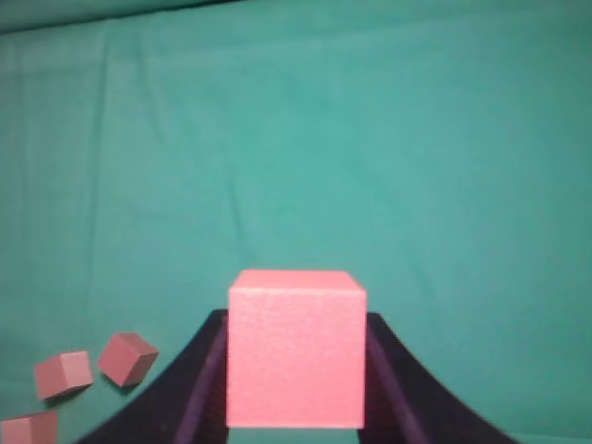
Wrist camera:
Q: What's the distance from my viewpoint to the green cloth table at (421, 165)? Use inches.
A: About 14.8 inches.
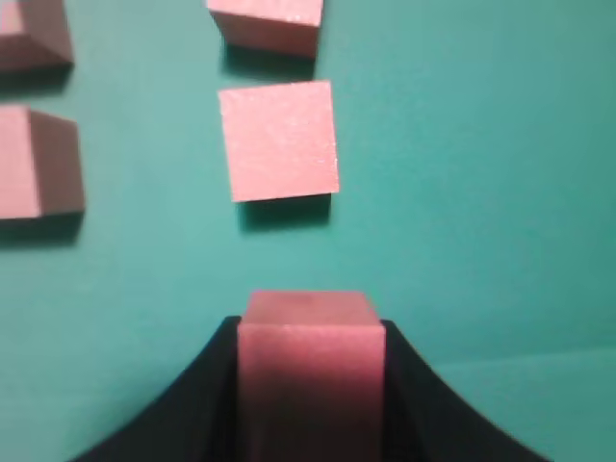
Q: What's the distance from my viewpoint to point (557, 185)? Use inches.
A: About 6.3 inches.
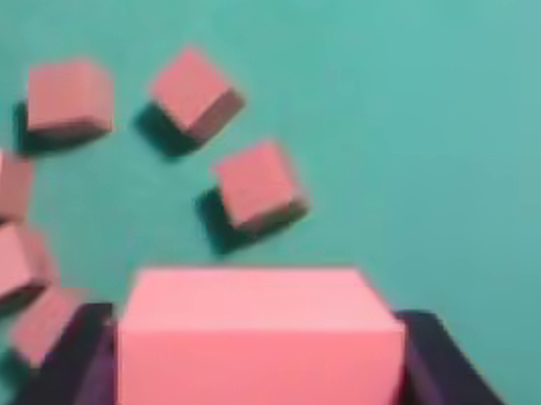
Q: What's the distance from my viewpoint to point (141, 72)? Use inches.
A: About 19.3 inches.
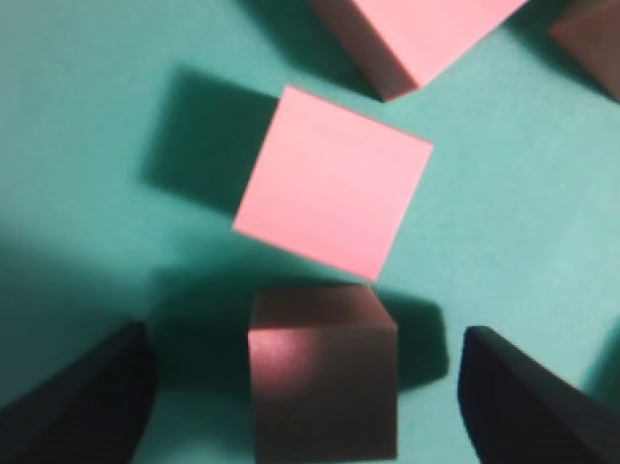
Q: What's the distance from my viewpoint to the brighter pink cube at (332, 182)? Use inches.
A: About 3.7 inches.
